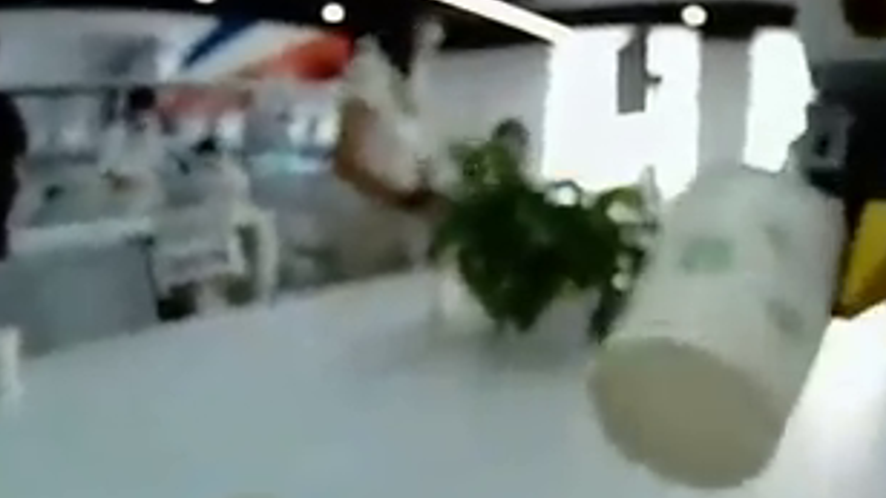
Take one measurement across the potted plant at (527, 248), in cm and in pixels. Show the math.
Real size ≈ 23.4 cm
Endpoints: (490, 321), (561, 183)
Size in the image = sqrt((561 - 490)^2 + (321 - 183)^2) = 155 px
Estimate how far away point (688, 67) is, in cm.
488.0
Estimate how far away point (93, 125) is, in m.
3.919
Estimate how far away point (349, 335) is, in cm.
103.1
